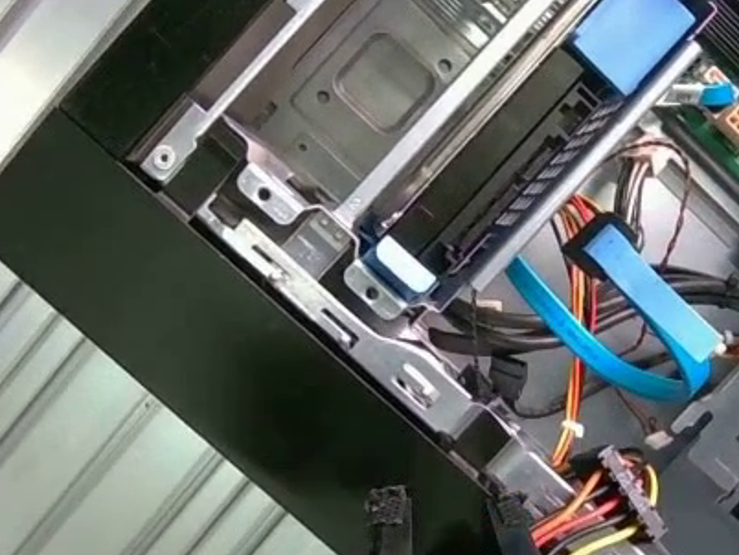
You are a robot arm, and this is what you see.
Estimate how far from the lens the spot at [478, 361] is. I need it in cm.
27.5
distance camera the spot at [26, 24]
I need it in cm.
33.0
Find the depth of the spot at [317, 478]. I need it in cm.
17.3
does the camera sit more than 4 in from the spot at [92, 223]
Yes.
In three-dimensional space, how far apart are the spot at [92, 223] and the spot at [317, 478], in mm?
78
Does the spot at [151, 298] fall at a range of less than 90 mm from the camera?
No.
